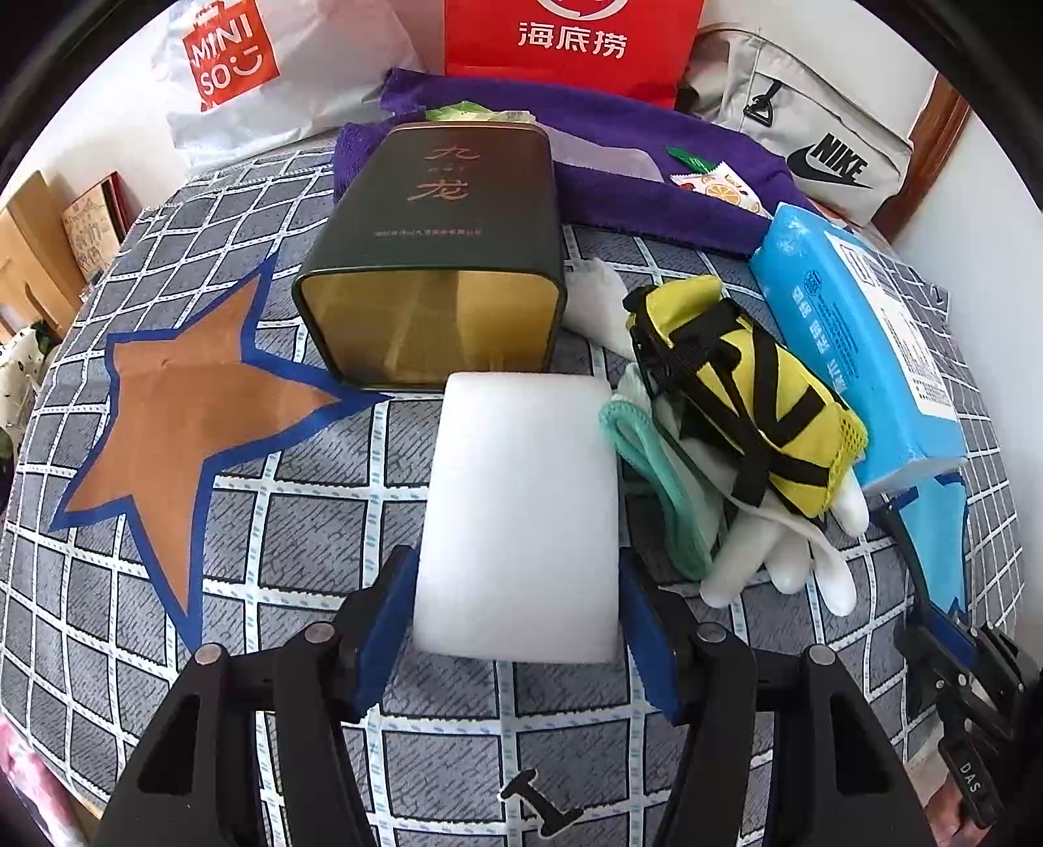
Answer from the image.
The white foam block is roughly 49 mm across.
